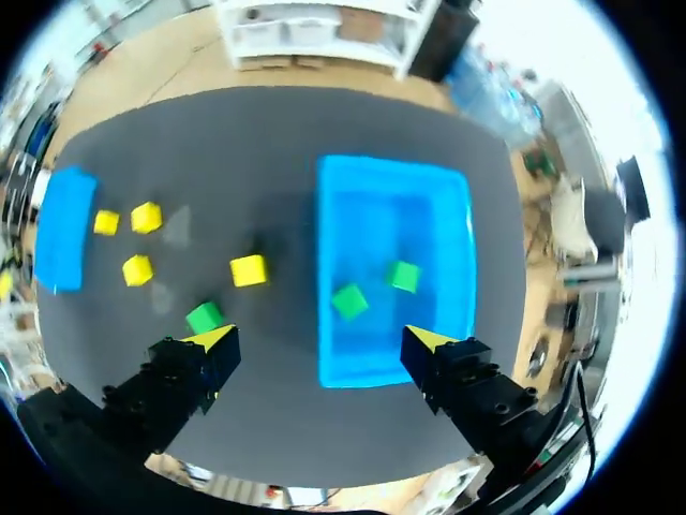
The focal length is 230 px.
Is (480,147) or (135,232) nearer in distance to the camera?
(135,232)

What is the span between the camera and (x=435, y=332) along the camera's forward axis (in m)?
0.267

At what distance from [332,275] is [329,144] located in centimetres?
17.8

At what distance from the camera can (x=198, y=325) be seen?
22.2 cm

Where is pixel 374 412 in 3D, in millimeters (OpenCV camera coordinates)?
(63, 228, 256)

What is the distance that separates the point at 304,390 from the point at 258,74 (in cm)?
165.6

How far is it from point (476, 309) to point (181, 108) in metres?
0.596

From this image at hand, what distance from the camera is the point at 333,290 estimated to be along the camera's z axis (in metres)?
0.266

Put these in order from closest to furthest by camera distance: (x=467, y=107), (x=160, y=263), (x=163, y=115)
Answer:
(x=160, y=263) → (x=163, y=115) → (x=467, y=107)

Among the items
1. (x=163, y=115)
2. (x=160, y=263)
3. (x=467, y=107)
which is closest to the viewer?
(x=160, y=263)

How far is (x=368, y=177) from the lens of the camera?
23.9 centimetres

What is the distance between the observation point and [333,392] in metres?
0.255

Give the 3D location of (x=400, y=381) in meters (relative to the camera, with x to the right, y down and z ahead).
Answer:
(0.071, 0.132, 0.194)

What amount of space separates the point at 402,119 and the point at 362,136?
0.083 m

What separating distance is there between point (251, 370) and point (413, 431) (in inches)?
10.58

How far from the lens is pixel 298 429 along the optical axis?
9.62 inches

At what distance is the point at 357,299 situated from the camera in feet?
0.779

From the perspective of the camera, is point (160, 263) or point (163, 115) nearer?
point (160, 263)

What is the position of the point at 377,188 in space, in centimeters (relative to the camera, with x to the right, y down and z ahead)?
(5.9, -7.7, 26.7)

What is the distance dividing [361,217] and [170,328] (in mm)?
302

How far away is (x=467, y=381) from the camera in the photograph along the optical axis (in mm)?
55

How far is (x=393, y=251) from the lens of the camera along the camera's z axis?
277 mm

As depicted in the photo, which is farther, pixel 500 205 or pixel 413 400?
pixel 500 205
